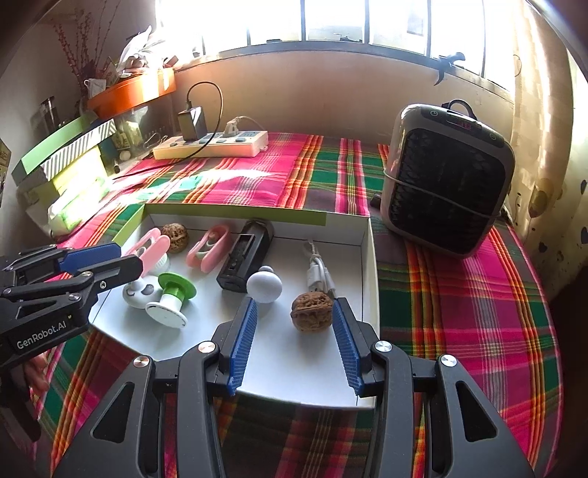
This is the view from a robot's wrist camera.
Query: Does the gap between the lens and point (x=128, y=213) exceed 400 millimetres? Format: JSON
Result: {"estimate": false}
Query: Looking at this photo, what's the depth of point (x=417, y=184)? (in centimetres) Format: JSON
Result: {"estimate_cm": 16.6}
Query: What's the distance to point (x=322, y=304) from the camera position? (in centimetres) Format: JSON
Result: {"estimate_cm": 14.3}
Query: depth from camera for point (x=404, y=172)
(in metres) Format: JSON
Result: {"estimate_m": 0.169}
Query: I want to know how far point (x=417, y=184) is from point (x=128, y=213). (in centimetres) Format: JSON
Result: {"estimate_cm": 36.3}
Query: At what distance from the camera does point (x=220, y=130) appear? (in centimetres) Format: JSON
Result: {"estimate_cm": 53.9}
